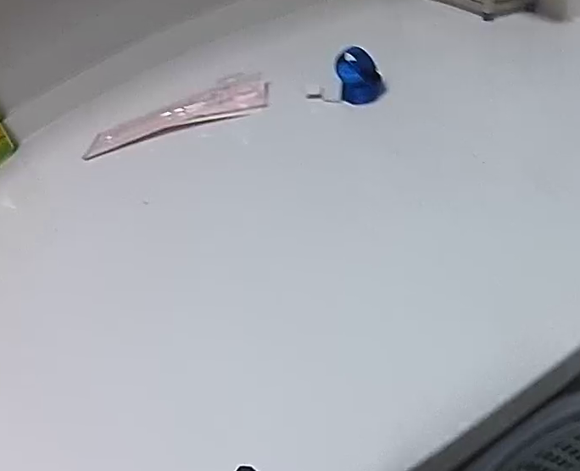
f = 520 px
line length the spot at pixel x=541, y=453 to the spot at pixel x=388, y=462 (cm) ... 13.9
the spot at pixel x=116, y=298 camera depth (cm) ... 32.6
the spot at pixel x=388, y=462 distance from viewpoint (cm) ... 20.4
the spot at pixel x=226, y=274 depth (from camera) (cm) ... 31.4
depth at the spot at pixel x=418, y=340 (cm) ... 24.5
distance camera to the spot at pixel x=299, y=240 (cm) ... 32.0
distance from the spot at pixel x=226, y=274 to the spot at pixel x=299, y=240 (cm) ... 4.9
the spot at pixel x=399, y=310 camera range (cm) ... 26.2
